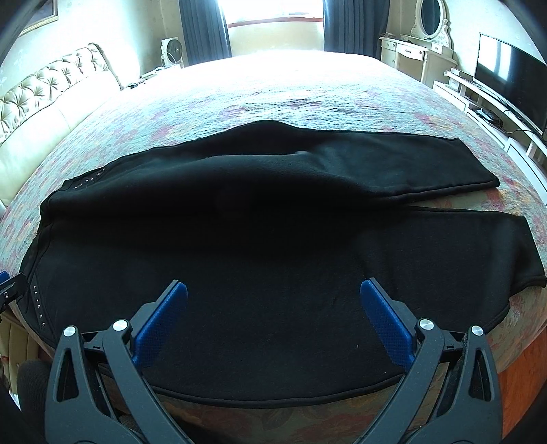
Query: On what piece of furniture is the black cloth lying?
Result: On the bed
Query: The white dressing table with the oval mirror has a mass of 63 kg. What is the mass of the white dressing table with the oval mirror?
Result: The white dressing table has a mass of 63 kg.
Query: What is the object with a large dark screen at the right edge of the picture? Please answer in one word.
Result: Television
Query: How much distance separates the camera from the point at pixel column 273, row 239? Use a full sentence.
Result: The photo places the point at pixel column 273, row 239 at a depth of 188 millimetres.
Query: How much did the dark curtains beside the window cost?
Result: The cost of the curtains cannot be determined from the photo.
